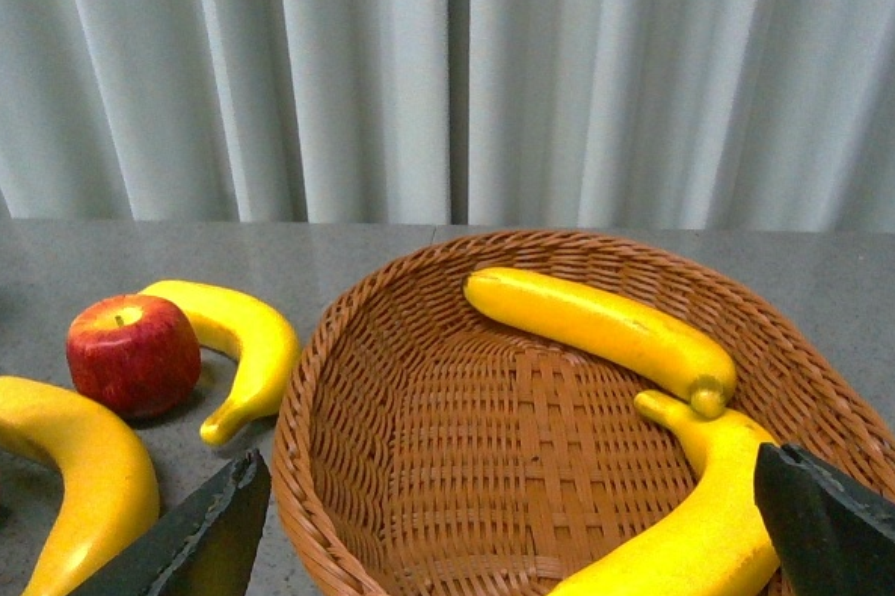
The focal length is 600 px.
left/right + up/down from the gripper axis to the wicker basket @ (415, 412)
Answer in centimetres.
2.5 centimetres left / 14.7 centimetres down.
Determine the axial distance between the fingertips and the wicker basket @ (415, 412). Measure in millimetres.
201 millimetres.
